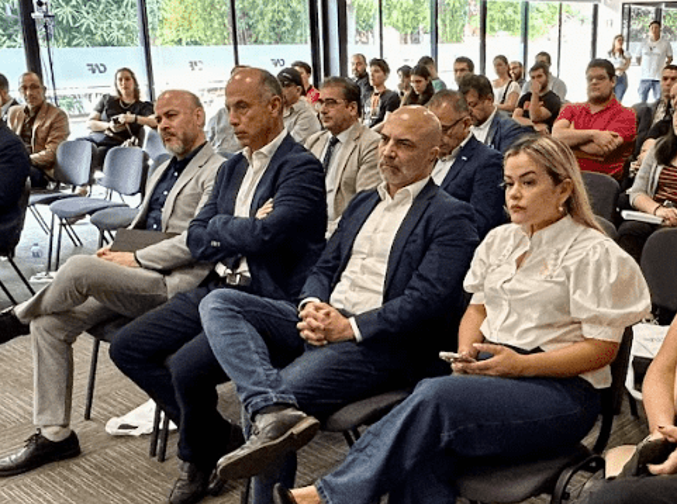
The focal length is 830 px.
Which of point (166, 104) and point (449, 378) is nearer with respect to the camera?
point (449, 378)

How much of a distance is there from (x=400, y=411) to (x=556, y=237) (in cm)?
63

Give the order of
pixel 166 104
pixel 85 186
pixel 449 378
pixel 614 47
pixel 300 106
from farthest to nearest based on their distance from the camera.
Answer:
pixel 614 47 → pixel 85 186 → pixel 300 106 → pixel 166 104 → pixel 449 378

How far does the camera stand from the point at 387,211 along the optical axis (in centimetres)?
273

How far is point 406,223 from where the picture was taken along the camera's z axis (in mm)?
2554

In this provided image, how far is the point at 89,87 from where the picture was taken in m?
9.28

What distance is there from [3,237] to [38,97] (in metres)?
2.89

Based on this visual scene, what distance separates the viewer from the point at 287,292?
119 inches

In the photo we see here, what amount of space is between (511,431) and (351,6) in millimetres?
9860

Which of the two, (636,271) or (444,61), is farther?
(444,61)

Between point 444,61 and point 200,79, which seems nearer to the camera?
point 200,79

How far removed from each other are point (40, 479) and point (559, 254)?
2.10 m

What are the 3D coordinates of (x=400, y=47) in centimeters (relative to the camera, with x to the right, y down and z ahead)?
(90, -285, 1186)

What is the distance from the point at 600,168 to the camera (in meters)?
4.86

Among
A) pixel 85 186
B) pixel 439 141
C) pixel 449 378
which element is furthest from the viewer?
pixel 85 186

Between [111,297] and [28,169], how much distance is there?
178 cm

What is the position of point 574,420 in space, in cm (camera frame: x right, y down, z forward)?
(58, 41, 195)

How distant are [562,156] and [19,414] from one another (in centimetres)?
265

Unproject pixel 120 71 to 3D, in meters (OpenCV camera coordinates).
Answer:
(-2.02, -1.69, 8.35)

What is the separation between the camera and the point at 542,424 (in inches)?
75.6

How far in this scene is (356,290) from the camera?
2.70 metres

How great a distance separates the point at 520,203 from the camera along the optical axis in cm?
214

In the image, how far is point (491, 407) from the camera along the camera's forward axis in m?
1.90
